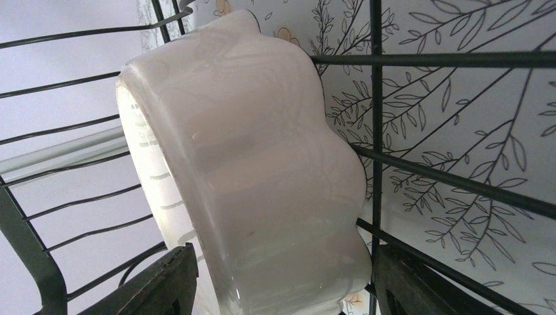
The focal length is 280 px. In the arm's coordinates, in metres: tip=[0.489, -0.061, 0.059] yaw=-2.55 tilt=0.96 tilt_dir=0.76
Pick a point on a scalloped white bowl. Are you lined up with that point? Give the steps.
Scalloped white bowl: at (252, 175)
Going straight down, the gripper lands at: (371, 206)
Gap right in the picture ≈ -0.004 m
Gap up in the picture ≈ 0.035 m
Picture right, in the arm's axes = (cos(yaw), sin(yaw)) = (cos(-2.55), sin(-2.55)) = (-0.830, -0.558)
Picture up, in the arm's axes = (-sin(yaw), cos(yaw)) = (0.558, -0.830)
Move = gap right · picture right + gap up · picture up = -0.004 · (-0.830, -0.558) + 0.035 · (0.558, -0.830) = (0.023, -0.027) m
New position = tip + move = (0.489, -0.061) + (0.023, -0.027) = (0.512, -0.088) m
Distance to move = √(0.023² + (-0.027)²) = 0.035 m
Lined up (within 0.02 m)? 0.035 ≥ 0.02, so no
